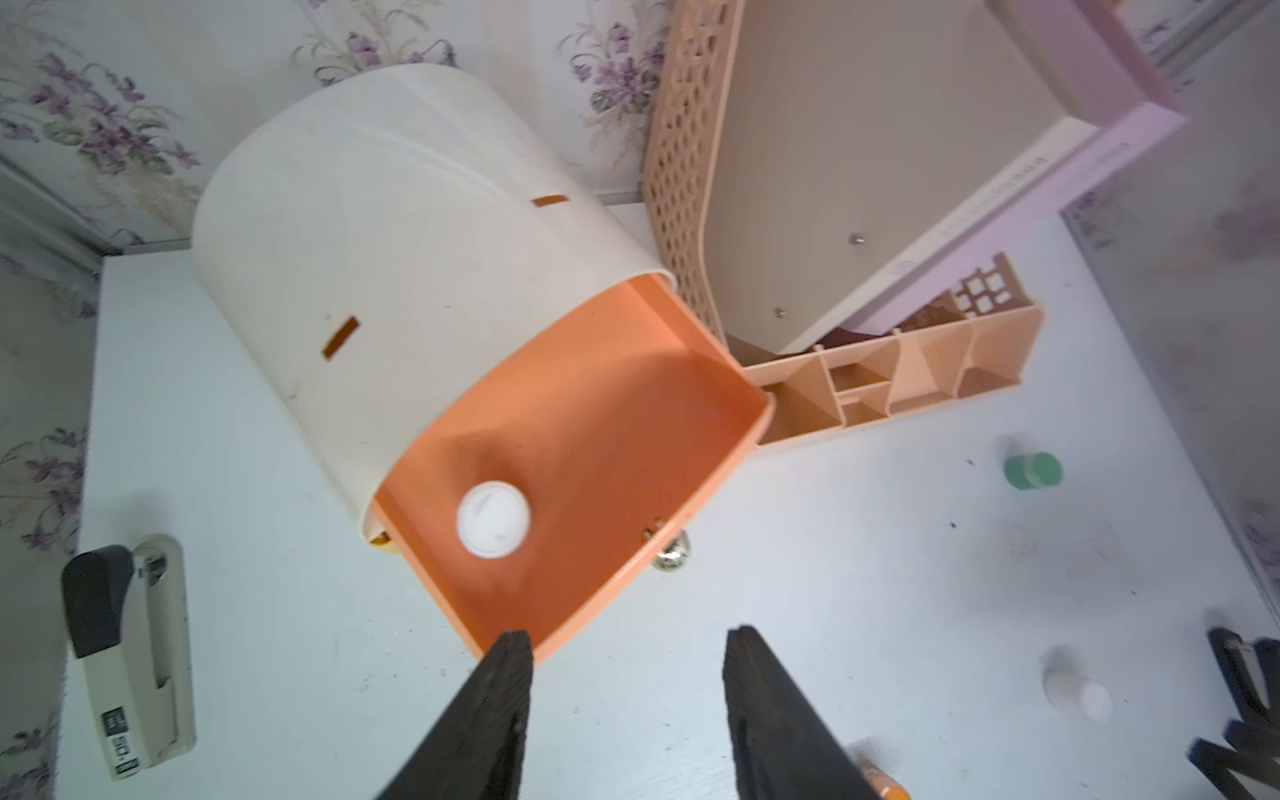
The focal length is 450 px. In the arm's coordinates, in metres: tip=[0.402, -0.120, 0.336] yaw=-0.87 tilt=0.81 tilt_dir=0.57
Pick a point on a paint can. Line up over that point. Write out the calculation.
Paint can: at (492, 519)
Going straight down, the gripper lands at: (604, 608)
Offset right in the image ~ -0.050 m
Offset up in the image ~ 0.033 m
Image right, in the arm's axes = (cos(yaw), sin(yaw)) = (cos(-0.87), sin(-0.87)) = (0.645, -0.764)
Image up, in the arm's axes = (-sin(yaw), cos(yaw)) = (0.764, 0.645)
Move = offset right * image right + offset up * image up = -0.050 * (0.645, -0.764) + 0.033 * (0.764, 0.645) = (-0.007, 0.059) m
New position = tip + move = (0.402, -0.120) + (-0.007, 0.059) = (0.395, -0.061) m
Length of the move = sqrt((-0.007)**2 + 0.059**2) = 0.059 m
Lined up before moving (within 0.02 m)? 0.059 >= 0.02, so no
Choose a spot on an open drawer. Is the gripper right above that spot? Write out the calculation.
Open drawer: at (622, 417)
Going straight down, the gripper lands at: (604, 608)
Offset right in the image ~ 0.014 m
Offset up in the image ~ 0.091 m
Image right, in the arm's axes = (cos(yaw), sin(yaw)) = (cos(-0.87), sin(-0.87)) = (0.645, -0.764)
Image up, in the arm's axes = (-sin(yaw), cos(yaw)) = (0.764, 0.645)
Move = offset right * image right + offset up * image up = 0.014 * (0.645, -0.764) + 0.091 * (0.764, 0.645) = (0.079, 0.048) m
New position = tip + move = (0.402, -0.120) + (0.079, 0.048) = (0.481, -0.072) m
Length of the move = sqrt(0.079**2 + 0.048**2) = 0.092 m
Lined up (within 0.02 m)? 0.092 >= 0.02, so no
